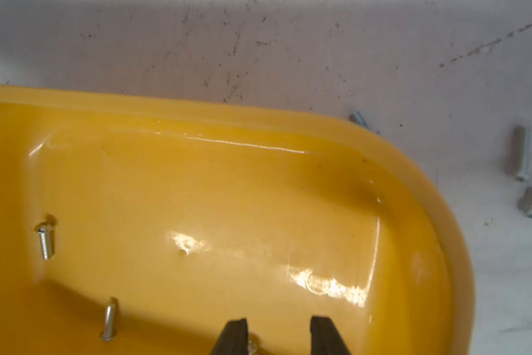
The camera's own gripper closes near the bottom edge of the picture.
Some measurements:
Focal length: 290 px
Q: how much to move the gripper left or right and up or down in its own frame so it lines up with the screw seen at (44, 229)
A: 15.2 centimetres left; 3.0 centimetres down
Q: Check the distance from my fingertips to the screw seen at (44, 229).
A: about 17.9 centimetres
